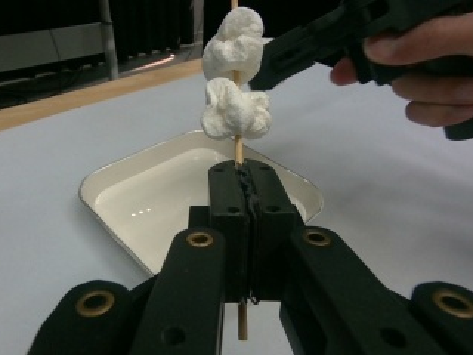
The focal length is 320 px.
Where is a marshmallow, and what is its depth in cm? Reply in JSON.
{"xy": [232, 51], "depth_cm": 9.2}
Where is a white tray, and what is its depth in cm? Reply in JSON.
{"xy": [139, 193], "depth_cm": 27.2}
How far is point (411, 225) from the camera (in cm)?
25.9
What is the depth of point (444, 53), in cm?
16.4
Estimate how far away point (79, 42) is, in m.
1.607
